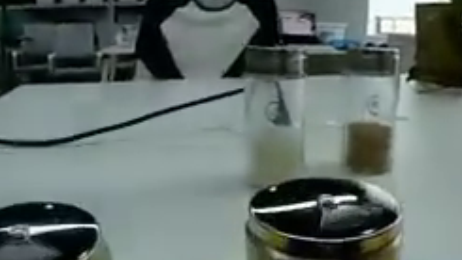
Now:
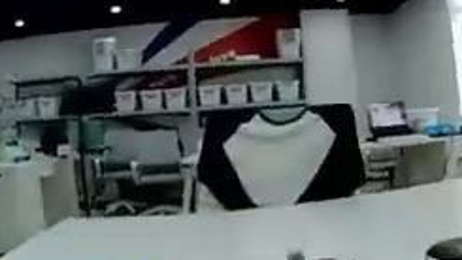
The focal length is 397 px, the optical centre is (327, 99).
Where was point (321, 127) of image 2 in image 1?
[247, 17]
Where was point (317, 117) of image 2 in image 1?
[245, 8]
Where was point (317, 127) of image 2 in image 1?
[244, 16]
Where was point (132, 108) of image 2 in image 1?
[52, 0]
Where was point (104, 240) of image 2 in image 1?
[64, 96]
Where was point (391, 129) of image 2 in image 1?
[299, 37]
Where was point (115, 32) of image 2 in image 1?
out of view
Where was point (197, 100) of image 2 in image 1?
out of view
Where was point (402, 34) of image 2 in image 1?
out of view
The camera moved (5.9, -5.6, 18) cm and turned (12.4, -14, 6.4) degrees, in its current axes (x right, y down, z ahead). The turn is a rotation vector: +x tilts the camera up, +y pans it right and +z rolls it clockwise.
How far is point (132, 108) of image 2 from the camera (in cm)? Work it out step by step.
Match in image 1: (52, 0)
Lens distortion: too large to triangulate
Depth by eye ≈ 471.3 cm
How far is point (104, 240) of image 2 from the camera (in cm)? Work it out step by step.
Match in image 1: (64, 96)
Lens distortion: too large to triangulate
Depth by eye ≈ 64.3 cm
